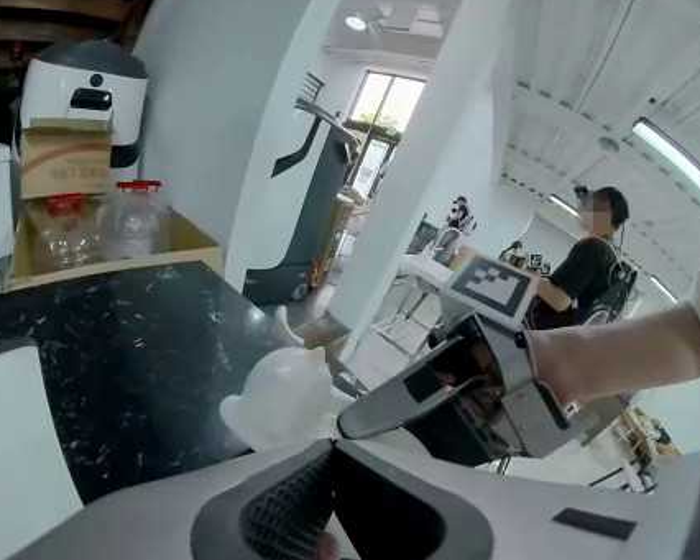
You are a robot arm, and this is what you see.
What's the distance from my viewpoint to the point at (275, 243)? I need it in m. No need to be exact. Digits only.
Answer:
1.20
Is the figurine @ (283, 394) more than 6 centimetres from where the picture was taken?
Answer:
yes
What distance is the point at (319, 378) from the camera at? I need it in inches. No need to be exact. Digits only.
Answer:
6
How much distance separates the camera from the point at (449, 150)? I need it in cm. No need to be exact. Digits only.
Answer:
122
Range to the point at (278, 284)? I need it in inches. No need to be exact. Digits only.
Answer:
53
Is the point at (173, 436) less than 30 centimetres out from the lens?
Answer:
yes
